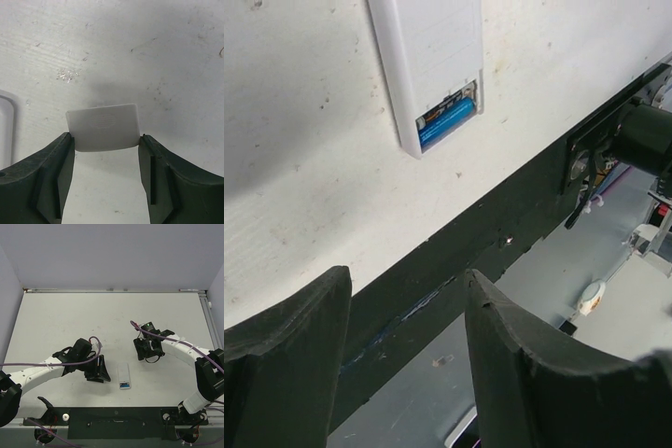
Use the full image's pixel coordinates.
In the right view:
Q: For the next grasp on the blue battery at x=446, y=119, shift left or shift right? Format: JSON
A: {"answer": "right"}
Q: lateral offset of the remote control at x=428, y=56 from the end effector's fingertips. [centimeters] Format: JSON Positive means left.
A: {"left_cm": -0.8}
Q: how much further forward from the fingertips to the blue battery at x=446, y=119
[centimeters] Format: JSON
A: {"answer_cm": 10.0}
